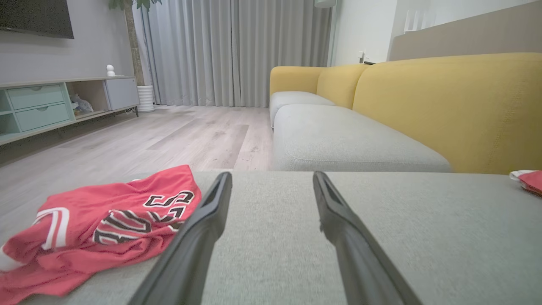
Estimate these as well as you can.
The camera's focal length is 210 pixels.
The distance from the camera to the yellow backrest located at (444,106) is 0.756 metres.
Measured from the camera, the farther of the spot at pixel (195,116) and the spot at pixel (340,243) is the spot at pixel (195,116).
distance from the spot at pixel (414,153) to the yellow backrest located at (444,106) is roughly 0.278 metres
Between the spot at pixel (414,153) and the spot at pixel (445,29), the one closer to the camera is the spot at pixel (414,153).
